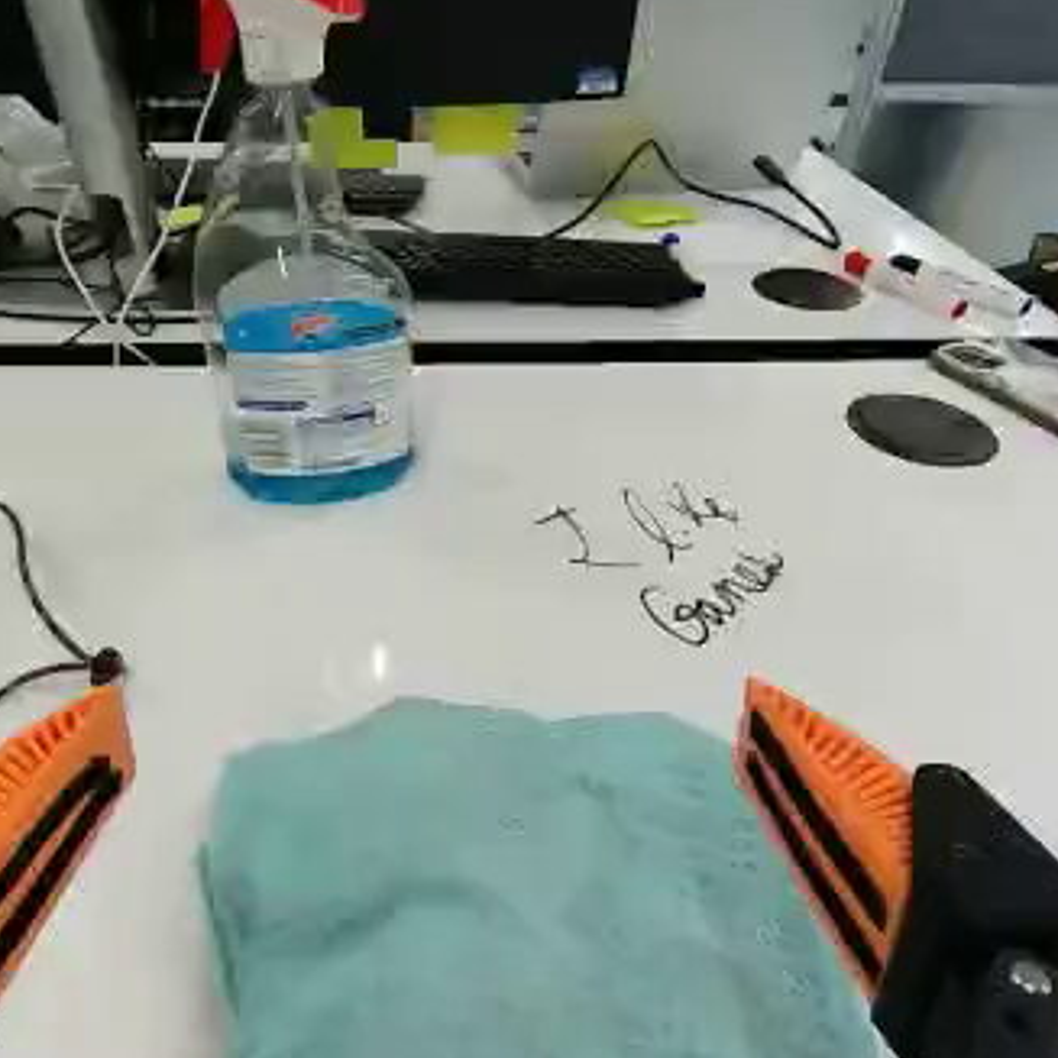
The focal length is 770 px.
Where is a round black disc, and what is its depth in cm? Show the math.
Position in the image: (907, 425)
Edge pixels: (852, 430), (988, 430)
Span in pixels = 988 - 852 = 136 px
True span ~ 8.9 cm
Distance from the camera = focal length * true span / span in pixels = 770 * 8.9 / 136 = 50.4 cm
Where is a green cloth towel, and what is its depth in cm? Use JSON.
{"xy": [548, 1036], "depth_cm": 20.3}
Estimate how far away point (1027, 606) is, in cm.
38.2
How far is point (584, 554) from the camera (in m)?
0.412
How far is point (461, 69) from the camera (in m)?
0.551
